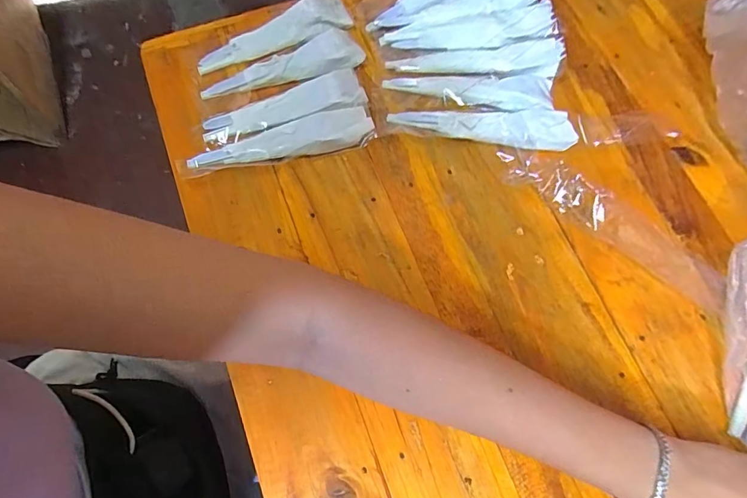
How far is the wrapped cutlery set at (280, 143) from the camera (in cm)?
37.3
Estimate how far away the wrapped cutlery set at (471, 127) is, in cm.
37.2
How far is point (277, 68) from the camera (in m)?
0.384
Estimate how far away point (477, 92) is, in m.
0.374
